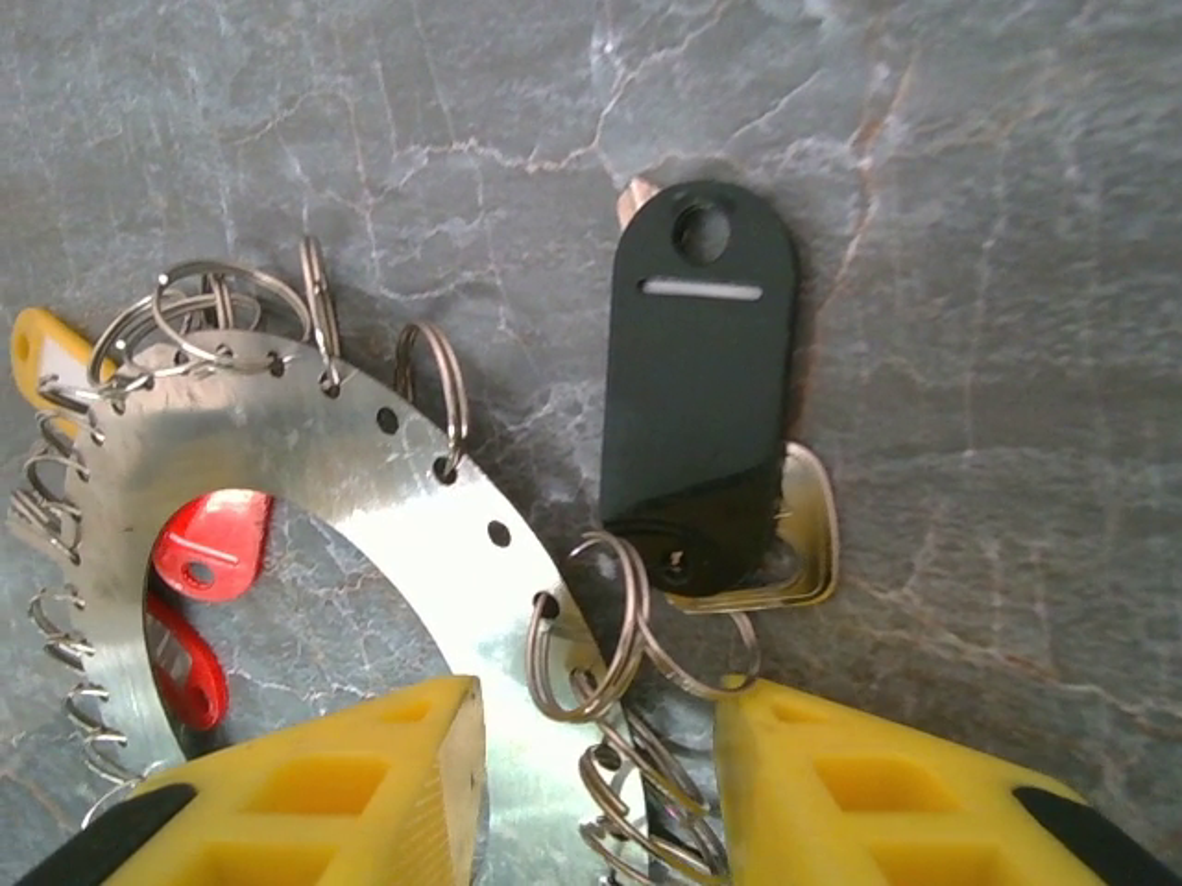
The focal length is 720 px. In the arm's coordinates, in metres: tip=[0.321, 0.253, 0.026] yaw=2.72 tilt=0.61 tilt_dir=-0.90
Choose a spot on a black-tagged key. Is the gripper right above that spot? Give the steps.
Black-tagged key: at (699, 388)
Spot straight below the gripper: (601, 708)
Offset right in the image ~ 0.011 m
Offset up in the image ~ 0.042 m
Image right, in the arm's axes = (cos(yaw), sin(yaw)) = (cos(2.72), sin(2.72)) = (-0.912, 0.409)
Image up, in the arm's axes = (-sin(yaw), cos(yaw)) = (-0.409, -0.912)
Move = offset right * image right + offset up * image up = 0.011 * (-0.912, 0.409) + 0.042 * (-0.409, -0.912) = (-0.027, -0.034) m
Goal = tip + move = (0.321, 0.253) + (-0.027, -0.034) = (0.294, 0.219) m
Length of the move = sqrt((-0.027)**2 + (-0.034)**2) = 0.043 m
Lined up (within 0.02 m)? 0.043 >= 0.02, so no
